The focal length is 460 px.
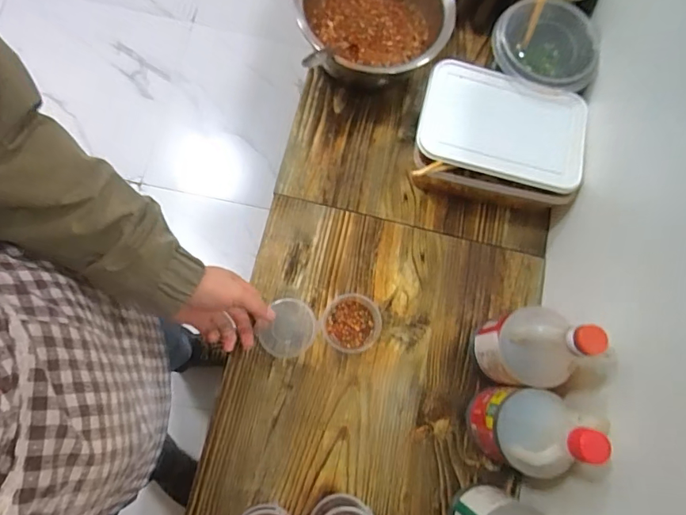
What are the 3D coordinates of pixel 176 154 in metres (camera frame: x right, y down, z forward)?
(-0.567, -0.352, 1.569)

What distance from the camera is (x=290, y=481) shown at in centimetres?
56.9

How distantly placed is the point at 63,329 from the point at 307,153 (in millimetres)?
408

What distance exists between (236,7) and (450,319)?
4.959ft

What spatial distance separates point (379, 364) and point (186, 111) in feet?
4.115

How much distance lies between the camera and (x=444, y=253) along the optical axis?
656 millimetres

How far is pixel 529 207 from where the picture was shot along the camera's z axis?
2.202ft

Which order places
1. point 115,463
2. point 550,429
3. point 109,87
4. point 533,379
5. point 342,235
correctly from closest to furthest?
point 115,463 < point 550,429 < point 533,379 < point 342,235 < point 109,87

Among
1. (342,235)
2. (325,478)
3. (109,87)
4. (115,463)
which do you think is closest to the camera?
(115,463)

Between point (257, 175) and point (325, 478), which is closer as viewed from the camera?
point (325, 478)

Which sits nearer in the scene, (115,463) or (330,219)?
(115,463)

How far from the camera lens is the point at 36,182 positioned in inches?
14.53

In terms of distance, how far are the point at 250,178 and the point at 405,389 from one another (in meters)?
1.129

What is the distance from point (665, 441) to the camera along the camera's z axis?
52.3 centimetres

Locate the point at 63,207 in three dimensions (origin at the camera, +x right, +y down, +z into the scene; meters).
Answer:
(-0.234, -0.042, 0.387)

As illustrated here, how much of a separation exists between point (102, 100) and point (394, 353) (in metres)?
1.392

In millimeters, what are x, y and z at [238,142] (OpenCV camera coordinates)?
(-348, -382, 1531)

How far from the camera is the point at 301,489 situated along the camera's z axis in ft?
1.854

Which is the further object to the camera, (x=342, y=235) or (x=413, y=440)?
(x=342, y=235)

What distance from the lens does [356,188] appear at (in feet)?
2.222

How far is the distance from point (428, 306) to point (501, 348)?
0.138 metres

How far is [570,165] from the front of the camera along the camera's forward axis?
1.981 ft

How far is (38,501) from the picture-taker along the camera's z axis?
1.008 ft
